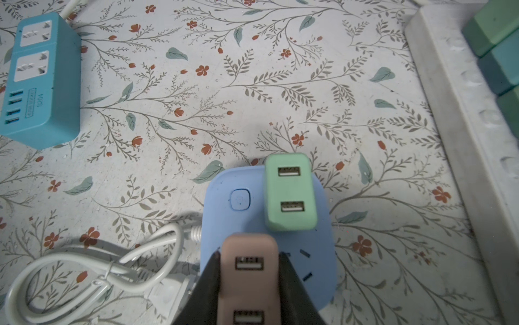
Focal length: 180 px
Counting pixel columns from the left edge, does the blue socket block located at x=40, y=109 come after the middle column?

No.

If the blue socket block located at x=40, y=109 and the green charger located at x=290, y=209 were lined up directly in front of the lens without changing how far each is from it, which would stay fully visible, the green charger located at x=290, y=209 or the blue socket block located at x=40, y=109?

The green charger.

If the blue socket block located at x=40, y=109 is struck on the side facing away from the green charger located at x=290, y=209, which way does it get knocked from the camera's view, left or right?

Right.

